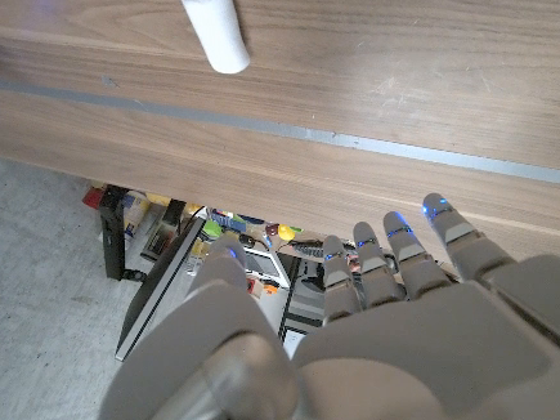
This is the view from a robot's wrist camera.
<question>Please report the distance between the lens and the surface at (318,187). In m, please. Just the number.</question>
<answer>0.414</answer>
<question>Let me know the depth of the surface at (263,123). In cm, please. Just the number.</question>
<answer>33.6</answer>
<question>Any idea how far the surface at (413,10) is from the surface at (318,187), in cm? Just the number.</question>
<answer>24.4</answer>
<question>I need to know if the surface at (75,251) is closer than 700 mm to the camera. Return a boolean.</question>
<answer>false</answer>
